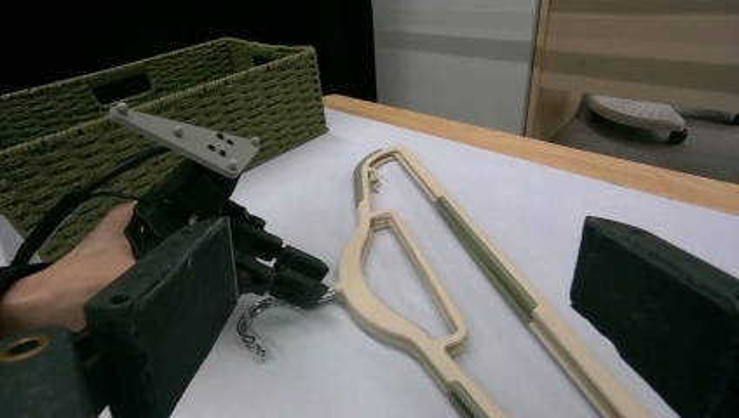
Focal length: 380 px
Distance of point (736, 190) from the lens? 0.382 metres
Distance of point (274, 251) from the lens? 0.295 metres
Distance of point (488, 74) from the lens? 1.480 metres
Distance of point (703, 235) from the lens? 0.310 metres
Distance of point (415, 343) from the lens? 0.255 metres
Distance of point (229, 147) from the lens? 0.252 metres
